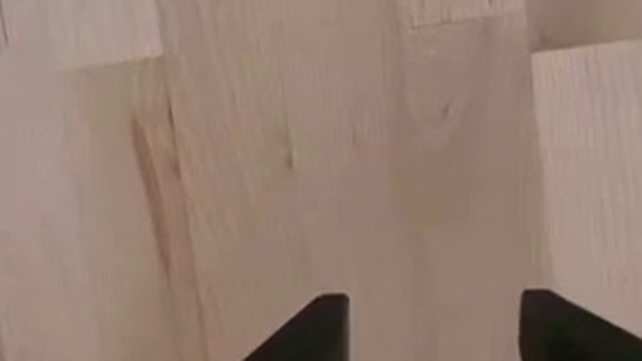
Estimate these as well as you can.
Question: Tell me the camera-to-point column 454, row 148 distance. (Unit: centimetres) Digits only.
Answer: 26.5

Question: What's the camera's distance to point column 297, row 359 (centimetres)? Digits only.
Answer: 7.9

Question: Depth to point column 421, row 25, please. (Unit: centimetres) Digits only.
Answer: 26.3

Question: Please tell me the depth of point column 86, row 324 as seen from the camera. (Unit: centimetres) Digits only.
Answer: 30.1

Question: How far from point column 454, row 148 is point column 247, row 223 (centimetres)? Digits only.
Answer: 8.6

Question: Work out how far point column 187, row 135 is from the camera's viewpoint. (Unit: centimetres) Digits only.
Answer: 28.4

